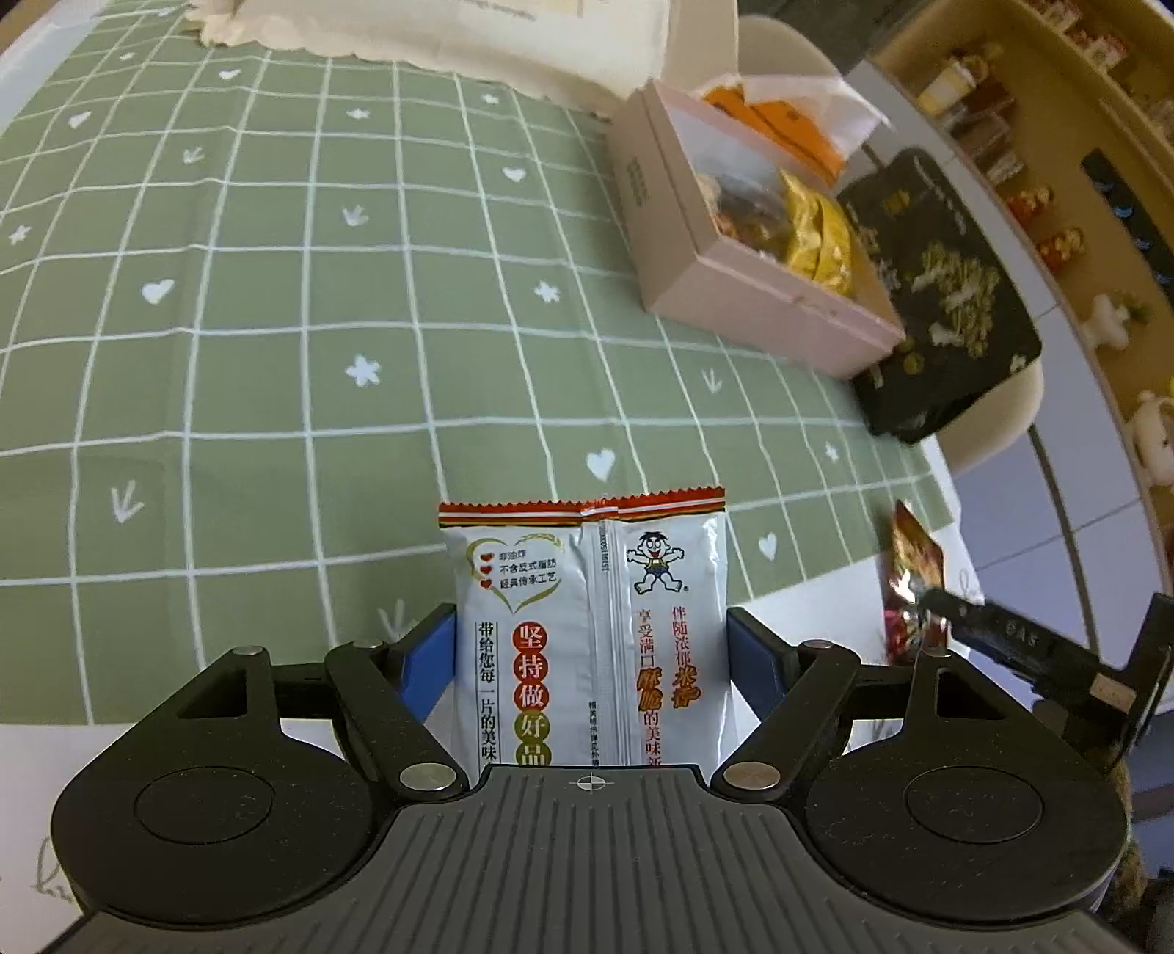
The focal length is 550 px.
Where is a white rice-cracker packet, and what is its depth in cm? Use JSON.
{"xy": [587, 609], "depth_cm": 13.4}
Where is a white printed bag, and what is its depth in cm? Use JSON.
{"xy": [456, 28], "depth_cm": 30.6}
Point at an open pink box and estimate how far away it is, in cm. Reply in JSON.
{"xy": [704, 243], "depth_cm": 26.7}
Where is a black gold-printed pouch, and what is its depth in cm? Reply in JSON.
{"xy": [946, 293], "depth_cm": 34.6}
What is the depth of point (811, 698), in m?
0.078
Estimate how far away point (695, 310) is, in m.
0.310
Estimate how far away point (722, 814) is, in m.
0.054
